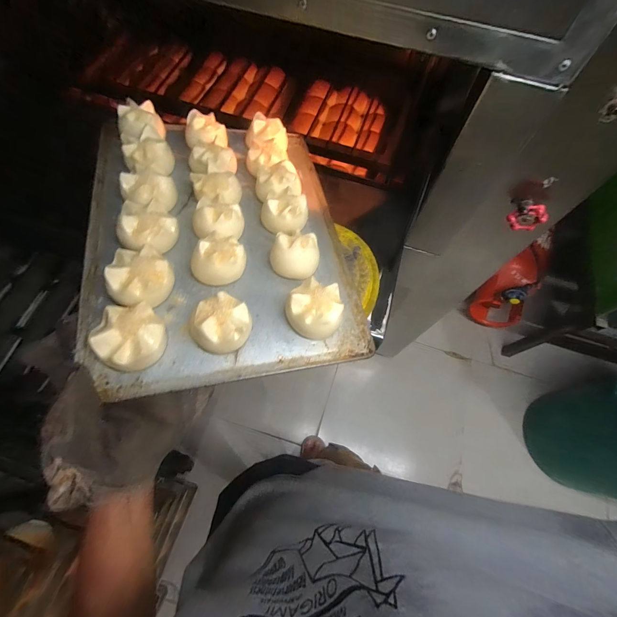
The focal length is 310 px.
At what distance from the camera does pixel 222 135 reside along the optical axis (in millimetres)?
494

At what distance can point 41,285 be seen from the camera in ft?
2.904

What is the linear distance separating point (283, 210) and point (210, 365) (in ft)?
0.732

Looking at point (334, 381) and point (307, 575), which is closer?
point (307, 575)

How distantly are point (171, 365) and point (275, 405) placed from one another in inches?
41.84

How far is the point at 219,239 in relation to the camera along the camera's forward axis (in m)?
0.377

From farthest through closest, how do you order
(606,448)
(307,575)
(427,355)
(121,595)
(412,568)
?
(427,355) > (606,448) > (121,595) > (307,575) > (412,568)

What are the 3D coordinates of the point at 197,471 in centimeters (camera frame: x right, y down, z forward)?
(-43.1, 63.8, 122.3)

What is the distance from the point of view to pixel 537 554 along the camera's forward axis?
0.188 meters

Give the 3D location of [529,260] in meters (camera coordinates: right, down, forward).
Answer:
(0.927, -0.203, 1.275)

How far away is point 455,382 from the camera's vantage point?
1.468 meters

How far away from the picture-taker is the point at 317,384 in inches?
53.81

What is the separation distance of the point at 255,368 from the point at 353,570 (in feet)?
0.648

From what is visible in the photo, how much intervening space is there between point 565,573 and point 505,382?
4.810 feet

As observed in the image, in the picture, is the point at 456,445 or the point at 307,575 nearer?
the point at 307,575

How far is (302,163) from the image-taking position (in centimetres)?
54.1

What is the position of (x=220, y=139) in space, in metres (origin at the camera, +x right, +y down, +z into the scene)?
(-0.137, -0.266, 0.487)

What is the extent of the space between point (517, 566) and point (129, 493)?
1.119 ft

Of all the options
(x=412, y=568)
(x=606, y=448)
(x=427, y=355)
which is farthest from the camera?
(x=427, y=355)

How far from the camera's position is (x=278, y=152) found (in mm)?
486

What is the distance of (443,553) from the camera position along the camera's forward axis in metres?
0.215

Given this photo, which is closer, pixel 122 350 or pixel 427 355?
pixel 122 350

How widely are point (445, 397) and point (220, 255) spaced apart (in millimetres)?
1413
